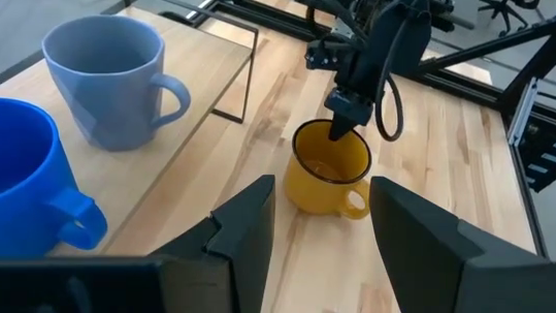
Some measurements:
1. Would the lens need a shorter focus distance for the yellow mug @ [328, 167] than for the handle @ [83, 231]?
No.
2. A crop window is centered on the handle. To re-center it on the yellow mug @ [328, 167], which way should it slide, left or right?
Right.
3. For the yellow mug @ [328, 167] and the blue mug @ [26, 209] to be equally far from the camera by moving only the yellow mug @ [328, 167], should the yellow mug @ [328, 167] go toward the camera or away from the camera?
Toward the camera.
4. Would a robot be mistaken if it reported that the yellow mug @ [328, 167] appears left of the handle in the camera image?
Yes.
